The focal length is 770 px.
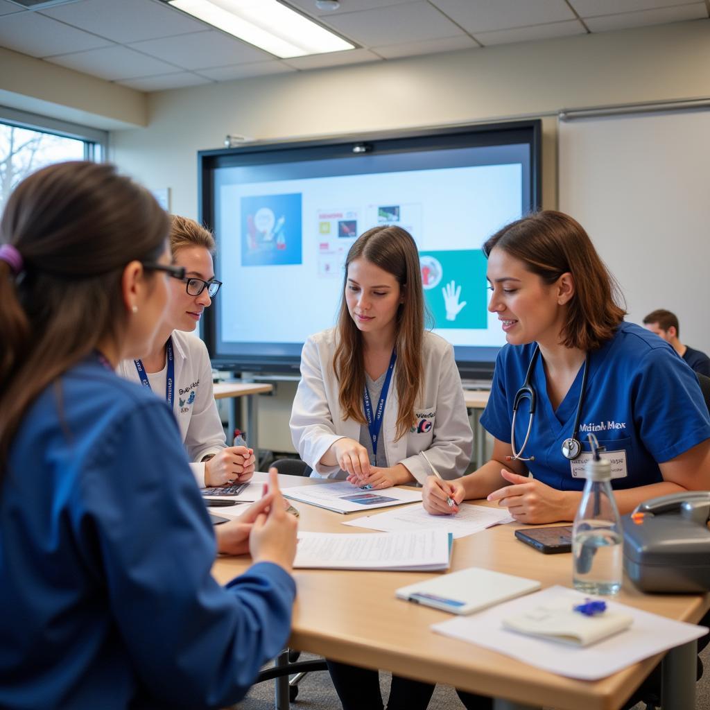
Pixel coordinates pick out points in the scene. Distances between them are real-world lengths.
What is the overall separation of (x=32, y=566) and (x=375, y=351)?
169 centimetres

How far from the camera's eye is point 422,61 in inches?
197

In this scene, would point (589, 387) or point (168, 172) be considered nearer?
point (589, 387)

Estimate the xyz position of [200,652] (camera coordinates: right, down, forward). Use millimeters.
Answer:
(-160, 309, 798)

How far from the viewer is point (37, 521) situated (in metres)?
0.76

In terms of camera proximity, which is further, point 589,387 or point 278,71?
point 278,71

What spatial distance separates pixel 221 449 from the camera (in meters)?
2.16

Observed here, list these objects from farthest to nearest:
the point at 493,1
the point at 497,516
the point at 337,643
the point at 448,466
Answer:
the point at 493,1 → the point at 448,466 → the point at 497,516 → the point at 337,643

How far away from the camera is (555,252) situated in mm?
1791

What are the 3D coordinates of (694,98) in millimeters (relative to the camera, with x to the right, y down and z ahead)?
(1913, -1444, 4336)

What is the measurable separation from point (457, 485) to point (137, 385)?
1.02m

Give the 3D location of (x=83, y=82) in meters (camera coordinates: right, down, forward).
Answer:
(-1.92, -1.93, 5.45)

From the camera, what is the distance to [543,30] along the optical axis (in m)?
4.50

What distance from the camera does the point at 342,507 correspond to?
5.59 feet

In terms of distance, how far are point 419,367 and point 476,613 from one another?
4.16ft

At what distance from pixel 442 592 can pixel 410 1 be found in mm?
3735

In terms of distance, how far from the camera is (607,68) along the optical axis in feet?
14.9

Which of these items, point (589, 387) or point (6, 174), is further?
point (6, 174)

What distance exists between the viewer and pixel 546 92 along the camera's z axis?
15.4 feet

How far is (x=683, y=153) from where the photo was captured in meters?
4.41

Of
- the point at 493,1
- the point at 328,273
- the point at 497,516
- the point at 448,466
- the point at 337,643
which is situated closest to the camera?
the point at 337,643

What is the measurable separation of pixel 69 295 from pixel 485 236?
4.11m

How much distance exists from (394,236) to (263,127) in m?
3.52
